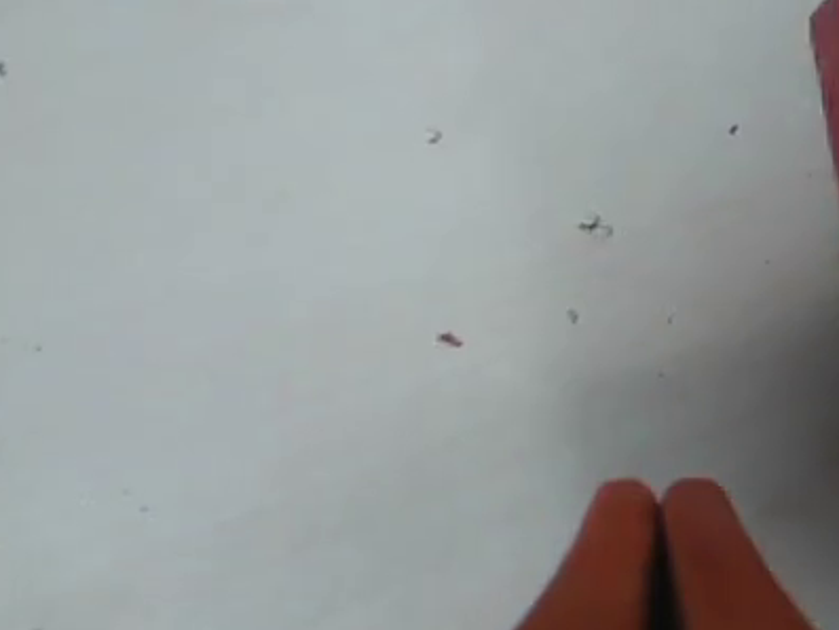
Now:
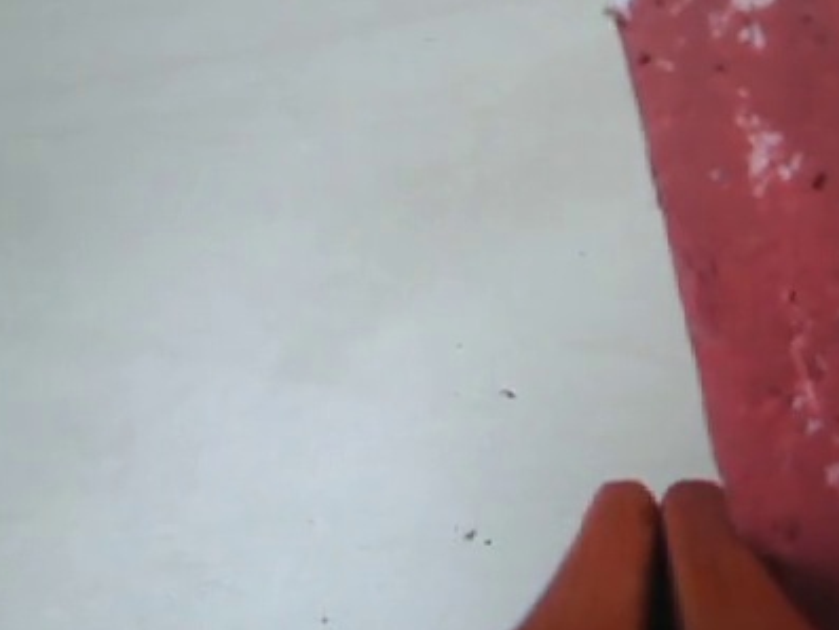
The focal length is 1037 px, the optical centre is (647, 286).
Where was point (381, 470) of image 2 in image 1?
out of view
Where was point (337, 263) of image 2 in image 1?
out of view
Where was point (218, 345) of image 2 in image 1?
out of view
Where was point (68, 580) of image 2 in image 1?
out of view
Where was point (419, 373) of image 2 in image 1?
out of view
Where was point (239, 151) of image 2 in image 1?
out of view
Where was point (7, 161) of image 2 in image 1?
out of view
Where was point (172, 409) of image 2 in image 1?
out of view
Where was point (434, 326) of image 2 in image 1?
out of view
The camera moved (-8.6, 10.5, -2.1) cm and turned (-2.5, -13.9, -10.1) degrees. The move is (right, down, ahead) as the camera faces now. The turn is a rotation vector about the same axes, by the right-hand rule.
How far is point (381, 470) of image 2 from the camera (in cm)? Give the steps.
Same point in image 1: out of view, so can't triangulate
Depth: about 20.1 cm
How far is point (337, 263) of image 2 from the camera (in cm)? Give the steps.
Same point in image 1: out of view, so can't triangulate
Depth: about 20.6 cm
